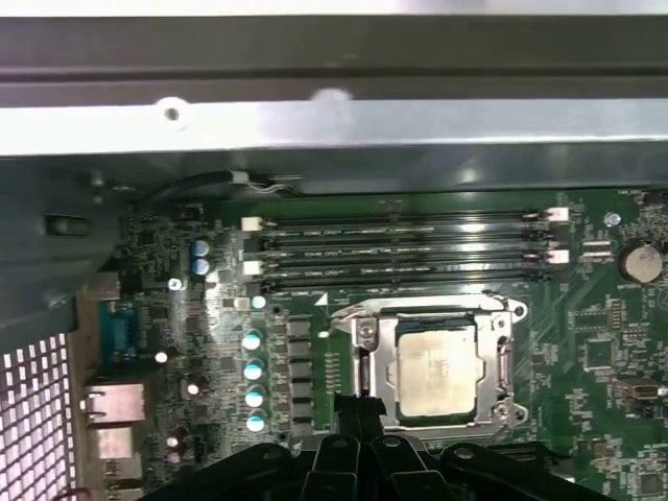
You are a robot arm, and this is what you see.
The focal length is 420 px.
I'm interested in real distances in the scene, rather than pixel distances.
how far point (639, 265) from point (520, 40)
~8.2 inches
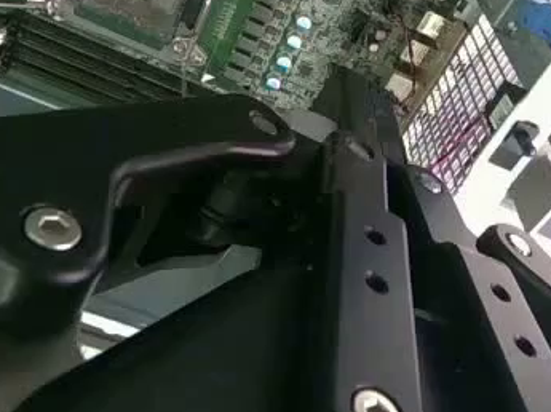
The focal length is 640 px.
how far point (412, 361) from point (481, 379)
~0.5 inches
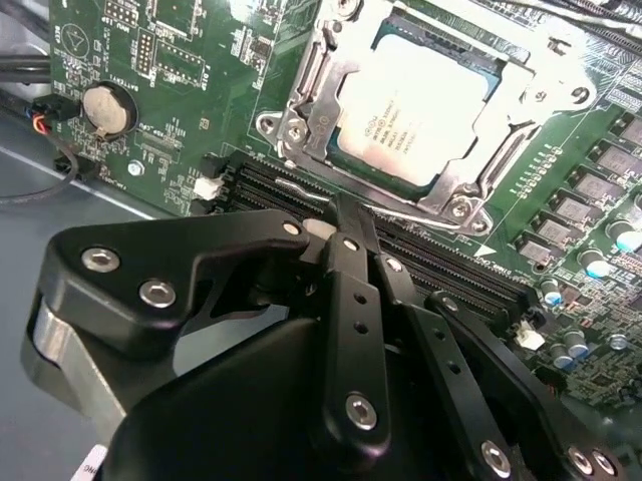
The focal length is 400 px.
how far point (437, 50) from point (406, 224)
~2.7 inches
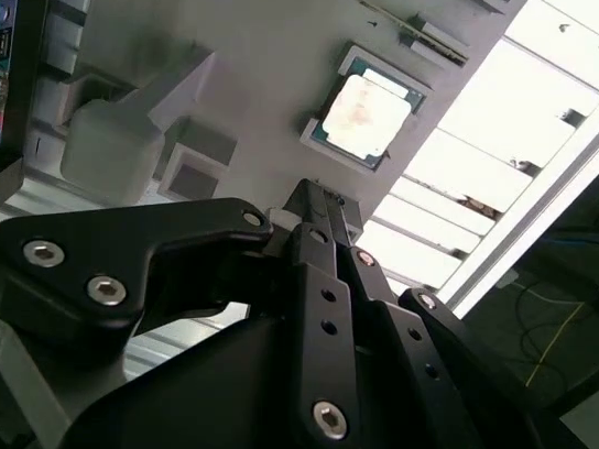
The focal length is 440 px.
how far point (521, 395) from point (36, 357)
~3.9 inches
